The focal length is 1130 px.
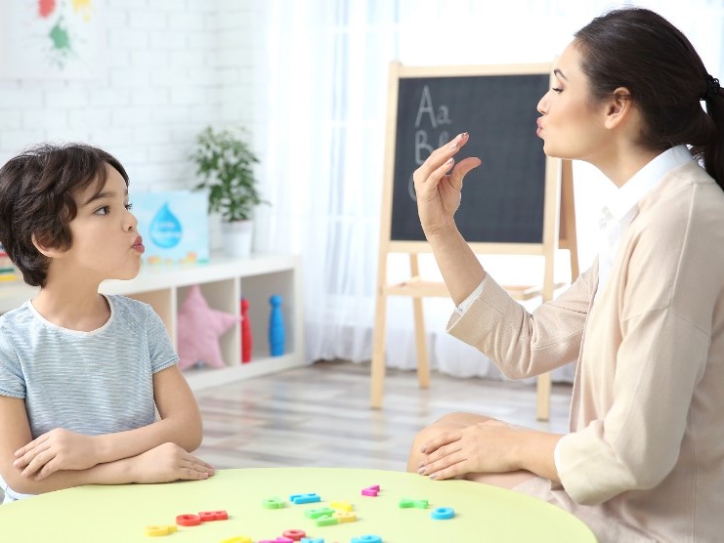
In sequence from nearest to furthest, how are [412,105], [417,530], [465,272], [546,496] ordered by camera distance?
[417,530] < [546,496] < [465,272] < [412,105]

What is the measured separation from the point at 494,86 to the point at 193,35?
6.26ft

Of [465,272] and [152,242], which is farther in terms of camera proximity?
[152,242]

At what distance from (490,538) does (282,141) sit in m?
4.41

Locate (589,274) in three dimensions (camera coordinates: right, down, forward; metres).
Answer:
(0.37, 0.01, 1.84)

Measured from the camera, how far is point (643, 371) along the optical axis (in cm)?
139

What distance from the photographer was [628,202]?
1578 millimetres

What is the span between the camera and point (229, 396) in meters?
4.73

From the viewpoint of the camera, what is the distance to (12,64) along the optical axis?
4.66 m

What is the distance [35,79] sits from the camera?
4.80m

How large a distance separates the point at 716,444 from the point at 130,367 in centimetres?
88

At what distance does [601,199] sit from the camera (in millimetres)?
4726

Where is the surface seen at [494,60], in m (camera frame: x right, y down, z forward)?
(0.58, -0.93, 4.97)

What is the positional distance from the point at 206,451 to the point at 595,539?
107 inches

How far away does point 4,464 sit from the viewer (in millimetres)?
1593

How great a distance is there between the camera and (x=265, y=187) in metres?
5.61

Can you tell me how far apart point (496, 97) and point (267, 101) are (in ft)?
5.01

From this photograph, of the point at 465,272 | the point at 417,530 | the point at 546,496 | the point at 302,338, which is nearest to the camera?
the point at 417,530

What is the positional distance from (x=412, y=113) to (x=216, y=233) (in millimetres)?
1637

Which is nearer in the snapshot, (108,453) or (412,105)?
(108,453)

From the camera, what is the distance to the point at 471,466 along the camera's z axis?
1543 mm

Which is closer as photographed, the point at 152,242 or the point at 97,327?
the point at 97,327

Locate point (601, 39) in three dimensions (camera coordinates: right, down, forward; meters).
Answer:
(0.34, -0.33, 1.61)
